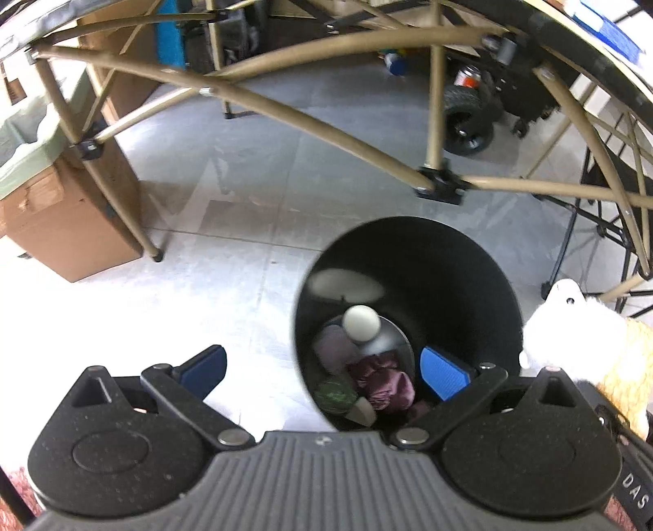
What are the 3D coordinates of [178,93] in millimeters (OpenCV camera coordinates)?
(-120, -147, 199)

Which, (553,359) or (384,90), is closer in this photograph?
(553,359)

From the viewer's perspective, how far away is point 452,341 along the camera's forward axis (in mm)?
366

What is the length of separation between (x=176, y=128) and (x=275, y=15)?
38.7 cm

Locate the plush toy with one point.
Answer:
(588, 334)

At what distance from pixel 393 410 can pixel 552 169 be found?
917 mm

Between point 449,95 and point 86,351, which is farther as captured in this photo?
point 449,95

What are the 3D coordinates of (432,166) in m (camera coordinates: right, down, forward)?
(0.099, -0.097, 0.256)

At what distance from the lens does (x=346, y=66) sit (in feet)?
2.76

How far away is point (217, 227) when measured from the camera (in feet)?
1.86

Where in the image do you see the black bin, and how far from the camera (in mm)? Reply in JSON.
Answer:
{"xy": [482, 286], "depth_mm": 290}

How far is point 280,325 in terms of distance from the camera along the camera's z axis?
50.4 centimetres

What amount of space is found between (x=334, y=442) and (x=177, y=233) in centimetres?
58.9

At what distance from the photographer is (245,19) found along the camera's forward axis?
476mm

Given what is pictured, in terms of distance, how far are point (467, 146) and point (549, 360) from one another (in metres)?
0.69

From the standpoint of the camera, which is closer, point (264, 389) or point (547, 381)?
point (547, 381)

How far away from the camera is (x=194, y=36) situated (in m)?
0.59

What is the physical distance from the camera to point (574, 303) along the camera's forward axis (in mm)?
137

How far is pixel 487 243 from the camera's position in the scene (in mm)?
605
